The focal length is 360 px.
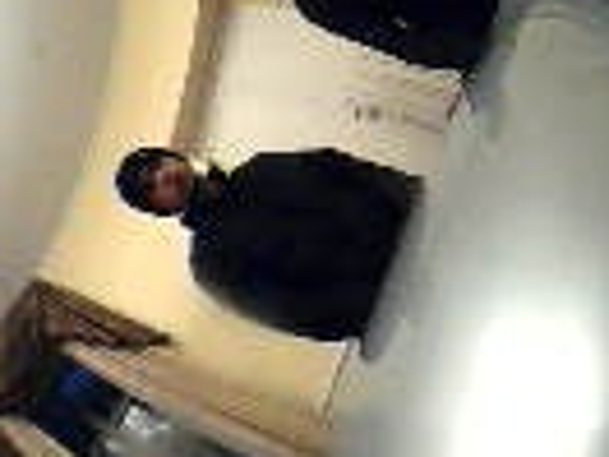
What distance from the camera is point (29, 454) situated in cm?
167.9

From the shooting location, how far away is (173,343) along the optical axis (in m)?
2.400

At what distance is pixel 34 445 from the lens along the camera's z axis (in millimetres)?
1735

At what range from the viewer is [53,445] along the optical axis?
1772mm

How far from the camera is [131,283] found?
2.537m

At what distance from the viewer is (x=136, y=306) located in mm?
2513
